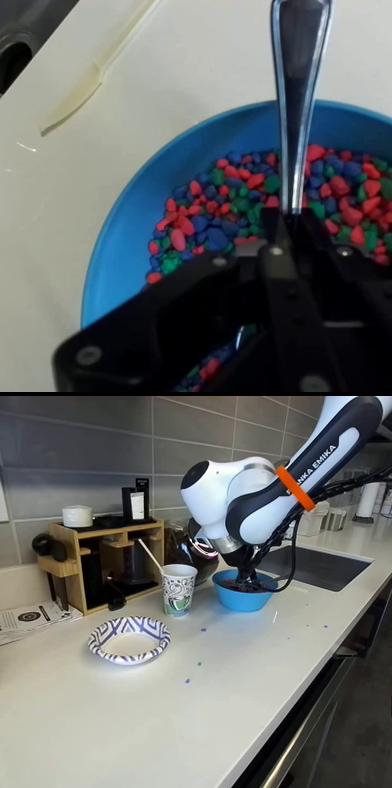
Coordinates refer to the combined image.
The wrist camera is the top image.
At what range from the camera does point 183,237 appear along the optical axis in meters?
0.201

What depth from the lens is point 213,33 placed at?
0.881 feet

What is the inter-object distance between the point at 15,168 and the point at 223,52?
18.7cm

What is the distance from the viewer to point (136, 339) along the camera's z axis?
0.090m

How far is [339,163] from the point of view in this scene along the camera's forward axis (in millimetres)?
169

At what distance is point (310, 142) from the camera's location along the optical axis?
177 millimetres

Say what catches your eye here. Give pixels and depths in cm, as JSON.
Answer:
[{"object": "spoon", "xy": [300, 82], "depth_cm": 13.3}]

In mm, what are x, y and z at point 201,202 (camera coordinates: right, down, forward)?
(3, 3, 199)

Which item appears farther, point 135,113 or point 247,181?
point 135,113

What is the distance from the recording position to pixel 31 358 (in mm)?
278

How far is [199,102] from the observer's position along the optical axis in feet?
0.857

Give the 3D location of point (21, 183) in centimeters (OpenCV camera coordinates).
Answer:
(-13.5, -1.0, 31.7)

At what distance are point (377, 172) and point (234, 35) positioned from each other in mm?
147

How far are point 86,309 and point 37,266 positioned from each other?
12.4 cm

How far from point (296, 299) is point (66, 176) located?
23.9 centimetres

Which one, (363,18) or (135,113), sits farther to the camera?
(135,113)

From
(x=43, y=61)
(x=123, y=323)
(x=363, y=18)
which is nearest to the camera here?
(x=123, y=323)

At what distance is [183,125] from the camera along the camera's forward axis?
0.264 meters
